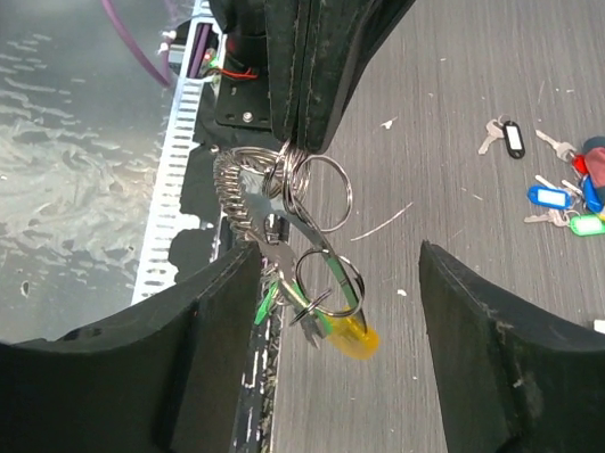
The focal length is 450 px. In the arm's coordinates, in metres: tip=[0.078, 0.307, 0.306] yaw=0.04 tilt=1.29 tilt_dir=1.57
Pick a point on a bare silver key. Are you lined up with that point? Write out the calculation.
Bare silver key: pixel (493, 128)
Spot straight below the gripper: (295, 342)
Error right in the image ≈ 0.219 m
Error up in the image ≈ 0.242 m
Image right, in the arm's axes = (cos(yaw), sin(yaw)) = (cos(0.04), sin(0.04)) = (0.999, 0.040)
Image up, in the arm's axes = (-sin(yaw), cos(yaw)) = (-0.040, 0.999)
Move = error right · image right + error up · image up = 0.219 · (0.999, 0.040) + 0.242 · (-0.040, 0.999) = (0.209, 0.251) m
New position = tip + move = (0.078, 0.307) + (0.209, 0.251) = (0.287, 0.558) m
Distance to move = √(0.209² + 0.251²) = 0.327 m
Lined up (within 0.02 m)? 0.327 ≥ 0.02, so no
